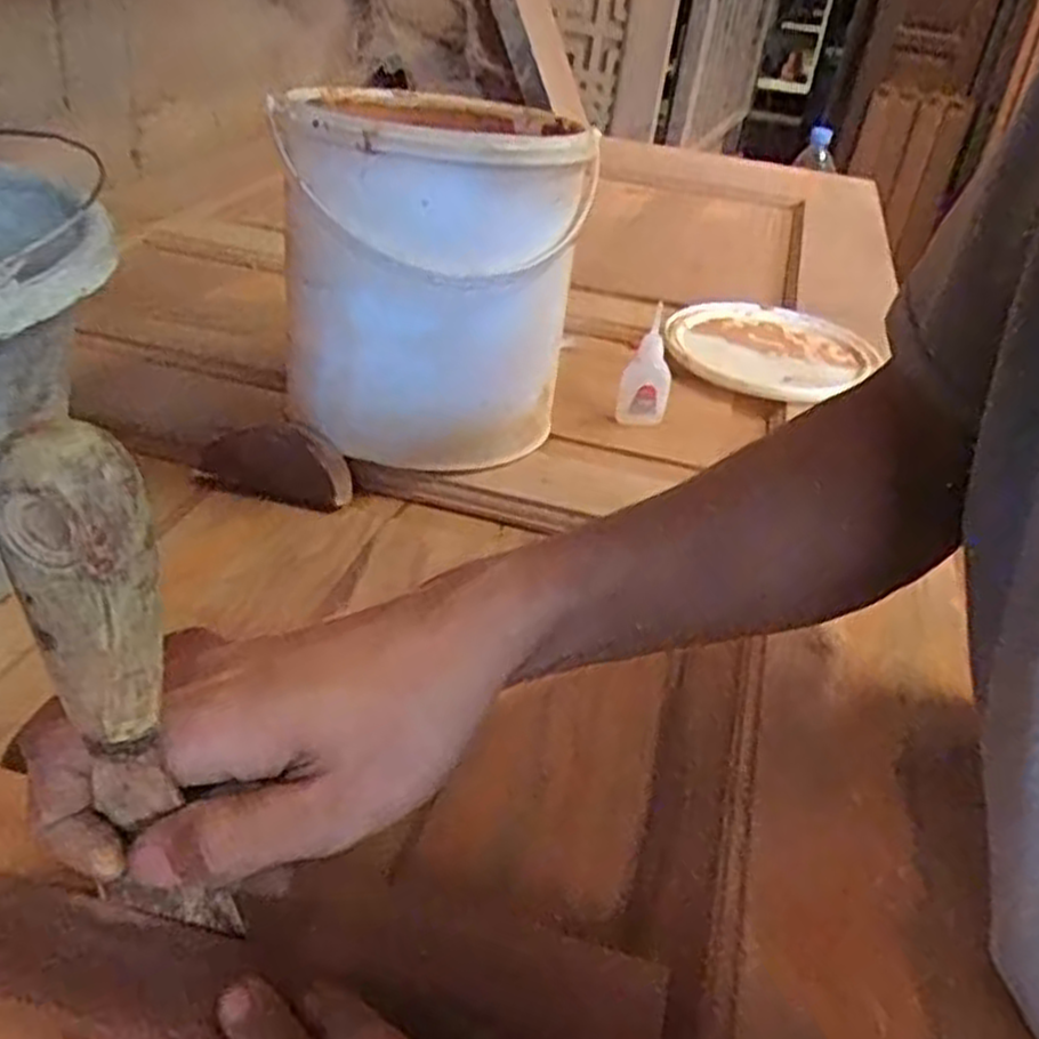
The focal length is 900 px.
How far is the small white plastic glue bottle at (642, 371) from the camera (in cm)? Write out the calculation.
Edge pixels: (660, 302), (637, 425)
Real size: about 8.5 cm
Size in the image = sqrt((660 - 637)^2 + (425 - 302)^2) = 125 px
Depth = focal length * real size / size in the image = 900 * 8.5 / 125 = 61.2 cm
